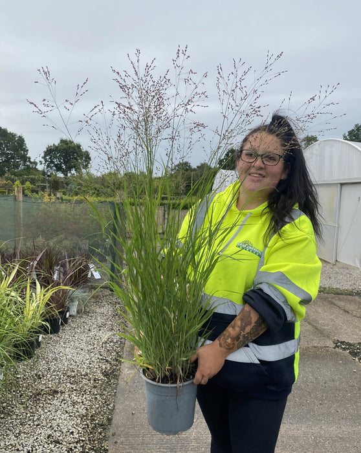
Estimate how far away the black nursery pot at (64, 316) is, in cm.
370.9
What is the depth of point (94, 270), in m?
4.336
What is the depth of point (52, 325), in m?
3.443
